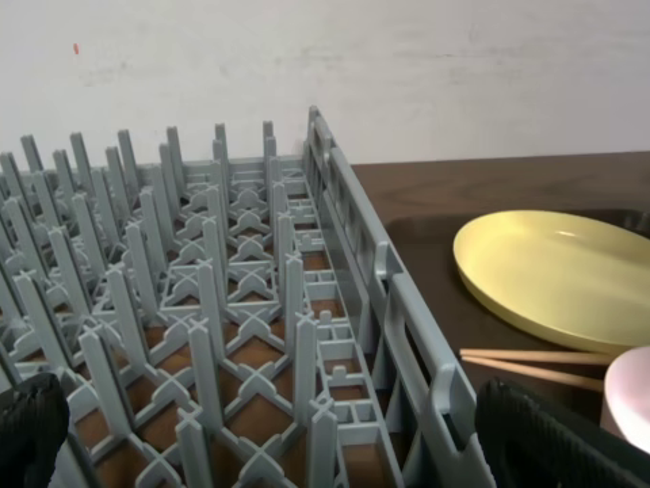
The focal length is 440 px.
Query: To spot the dish rack at <174, 296> near the beginning of an edge-to-edge sweep of the photo, should the sweep begin at the right or left edge?
Result: Left
Query: If this image were displayed normally, would the part of the yellow plate at <570, 277> show up on the right or left half?
Result: Right
